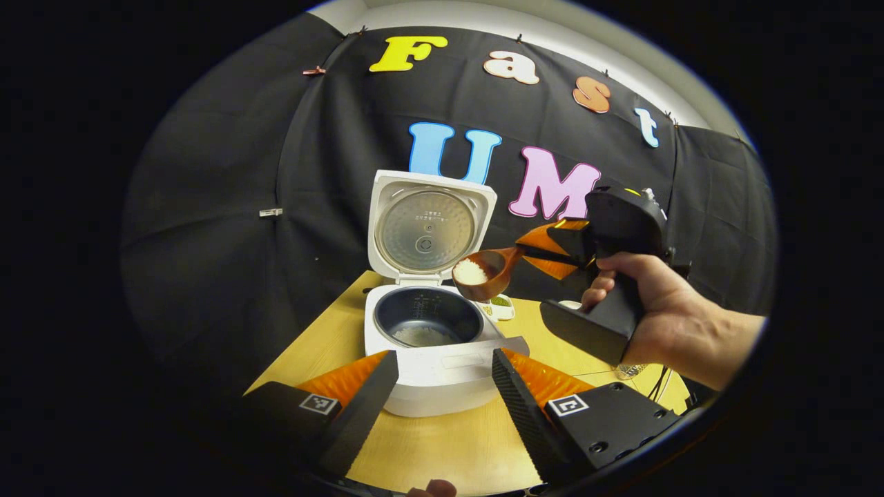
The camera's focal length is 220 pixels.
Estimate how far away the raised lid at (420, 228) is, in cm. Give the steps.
Real size ≈ 24.1 cm
Edges: (369, 222), (483, 237)
Size in the image = √((483 - 369)² + (237 - 222)²) = 115 px
Depth = focal length × real size / size in the image = 220 × 24.1 / 115 = 46.1 cm
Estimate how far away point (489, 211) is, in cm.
43.9
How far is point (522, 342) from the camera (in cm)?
29.0
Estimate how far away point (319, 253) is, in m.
0.824
